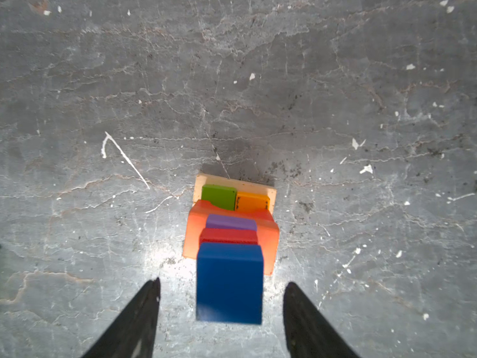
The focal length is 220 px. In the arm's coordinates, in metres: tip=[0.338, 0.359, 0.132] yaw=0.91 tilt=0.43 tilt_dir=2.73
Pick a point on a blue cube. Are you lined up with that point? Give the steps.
Blue cube: pixel (229, 302)
Spot straight below the gripper: (218, 292)
Offset right in the image: about 0.004 m
Offset up in the image: about -0.003 m
Image right, in the arm's axes = (cos(yaw), sin(yaw)) = (cos(0.91), sin(0.91)) = (0.614, 0.790)
Image up, in the arm's axes = (-sin(yaw), cos(yaw)) = (-0.790, 0.614)
Move = offset right * image right + offset up * image up = 0.004 * (0.614, 0.790) + (-0.003) * (-0.790, 0.614) = (0.005, 0.001) m
New position = tip + move = (0.338, 0.359) + (0.005, 0.001) = (0.343, 0.360) m
Length of the move = sqrt(0.005^2 + 0.001^2) = 0.005 m
Lined up (within 0.02 m)? 0.005 < 0.02, so yes
